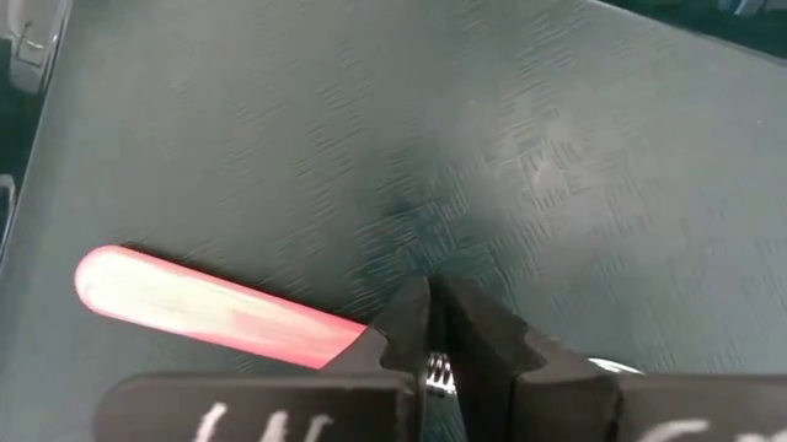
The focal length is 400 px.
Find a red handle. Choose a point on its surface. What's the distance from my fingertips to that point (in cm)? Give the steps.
Where the fingertips would meet: pixel (433, 289), depth ≈ 10.9 cm
Red handle: pixel (138, 289), depth ≈ 10.7 cm
Forward = object depth - fingertip depth = 10.7 - 10.9 = -0.2 cm
Right of the fingertips ≈ -8.0 cm
Down from the fingertips ≈ 0.0 cm
Distance = √(forward² + right² + down²) = √((-0.2)² + (-8.0)² + 0.0²) = 8.0 cm
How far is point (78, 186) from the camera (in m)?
0.110
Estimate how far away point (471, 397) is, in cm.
7.9
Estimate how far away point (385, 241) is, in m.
0.108
